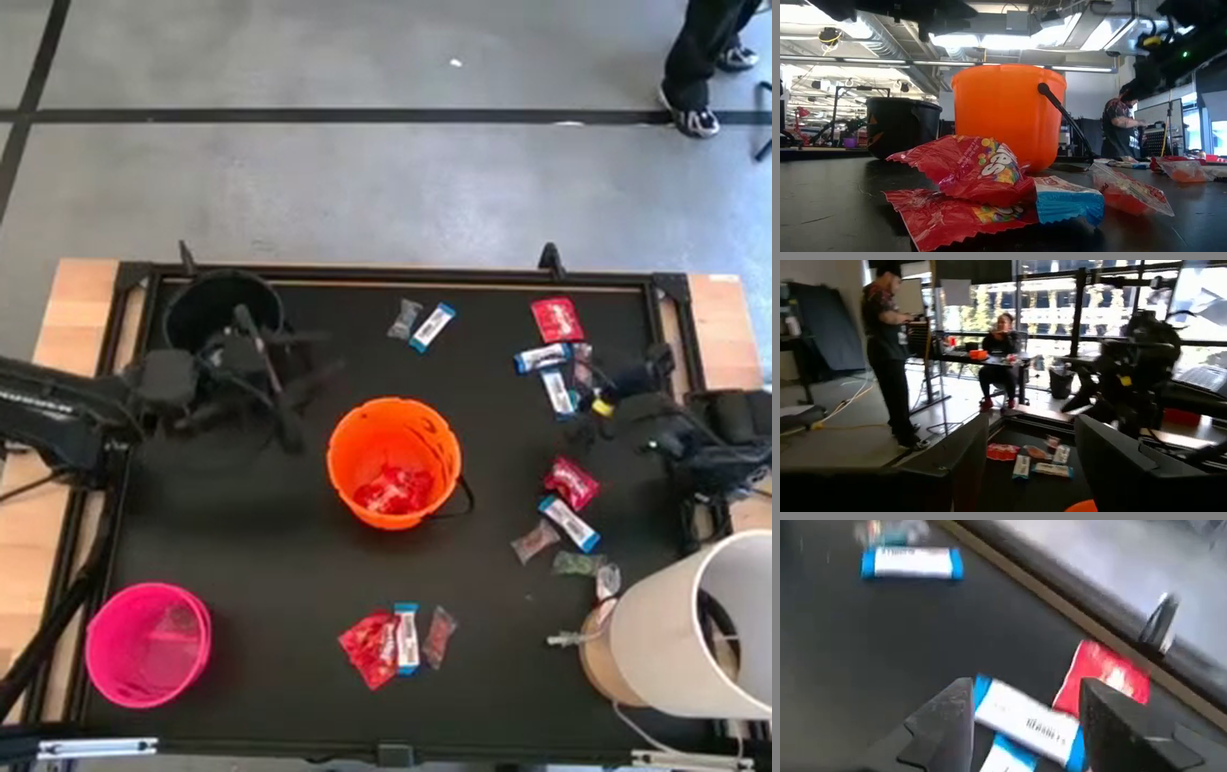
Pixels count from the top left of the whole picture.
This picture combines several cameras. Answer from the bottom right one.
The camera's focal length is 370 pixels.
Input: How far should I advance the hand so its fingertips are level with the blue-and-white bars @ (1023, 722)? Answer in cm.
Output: 13.3
